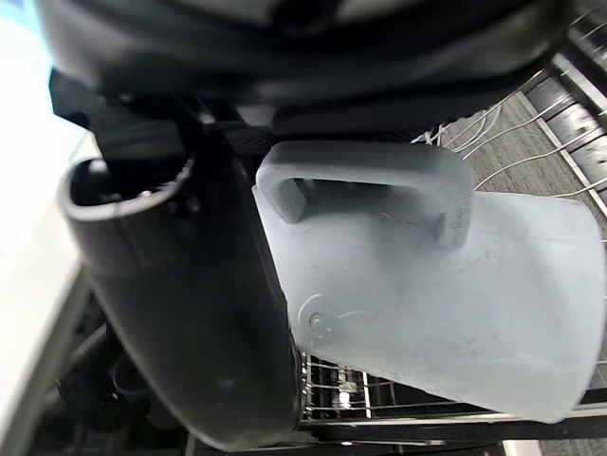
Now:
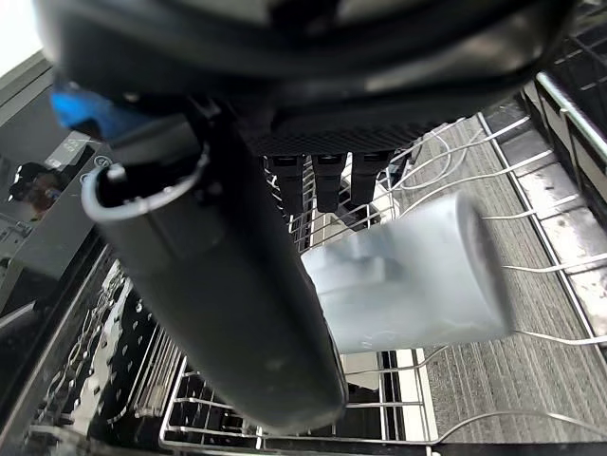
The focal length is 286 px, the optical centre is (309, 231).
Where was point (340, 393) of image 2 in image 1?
on the gripper
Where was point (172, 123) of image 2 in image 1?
on the gripper
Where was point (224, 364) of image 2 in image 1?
on the gripper
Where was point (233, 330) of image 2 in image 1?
on the gripper
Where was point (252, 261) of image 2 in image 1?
on the gripper
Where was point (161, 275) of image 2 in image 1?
on the gripper
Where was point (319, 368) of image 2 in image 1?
on the gripper
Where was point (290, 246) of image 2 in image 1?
on the gripper
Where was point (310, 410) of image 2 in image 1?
on the gripper
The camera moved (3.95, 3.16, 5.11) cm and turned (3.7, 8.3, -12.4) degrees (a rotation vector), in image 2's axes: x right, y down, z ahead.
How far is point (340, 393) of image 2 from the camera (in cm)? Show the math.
In image 1: it moves with the camera, so can't triangulate
Depth by eye ≈ 9.0 cm
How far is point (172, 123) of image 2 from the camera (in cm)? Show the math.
In image 1: it moves with the camera, so can't triangulate
Depth by eye ≈ 4.8 cm
